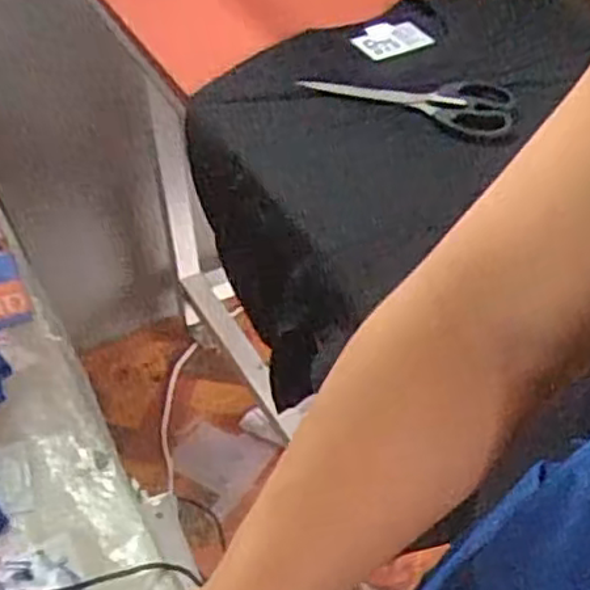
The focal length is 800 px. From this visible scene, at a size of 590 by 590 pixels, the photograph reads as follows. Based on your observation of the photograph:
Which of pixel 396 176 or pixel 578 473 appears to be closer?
pixel 578 473

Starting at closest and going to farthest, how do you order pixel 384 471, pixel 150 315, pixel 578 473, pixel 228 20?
1. pixel 578 473
2. pixel 384 471
3. pixel 228 20
4. pixel 150 315

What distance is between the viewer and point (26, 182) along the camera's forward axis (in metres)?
1.454

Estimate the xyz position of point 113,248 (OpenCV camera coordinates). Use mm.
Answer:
(-369, -88, 1714)

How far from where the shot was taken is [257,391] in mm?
1441

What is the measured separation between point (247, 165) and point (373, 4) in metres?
0.543

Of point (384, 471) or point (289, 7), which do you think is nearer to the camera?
point (384, 471)

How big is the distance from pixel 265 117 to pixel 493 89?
0.662 feet

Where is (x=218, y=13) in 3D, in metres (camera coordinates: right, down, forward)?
(-0.086, -0.326, 0.996)

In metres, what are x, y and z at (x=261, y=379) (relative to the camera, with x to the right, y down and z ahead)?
(-0.055, 0.152, 1.392)

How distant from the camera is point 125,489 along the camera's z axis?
0.589 meters

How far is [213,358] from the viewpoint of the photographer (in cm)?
168.3

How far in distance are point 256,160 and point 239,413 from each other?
3.326 feet

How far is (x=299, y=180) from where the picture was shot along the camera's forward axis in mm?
657

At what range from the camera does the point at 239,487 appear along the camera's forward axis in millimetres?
1454

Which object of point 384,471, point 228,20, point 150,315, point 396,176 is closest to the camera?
point 384,471

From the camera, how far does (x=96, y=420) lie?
2.095 feet

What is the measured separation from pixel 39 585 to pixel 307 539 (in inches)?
10.57

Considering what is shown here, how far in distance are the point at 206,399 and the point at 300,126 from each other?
102.3 centimetres

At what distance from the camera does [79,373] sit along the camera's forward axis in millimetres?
690

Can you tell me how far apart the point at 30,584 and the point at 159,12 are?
0.660 metres

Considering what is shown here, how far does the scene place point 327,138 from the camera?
0.681 meters
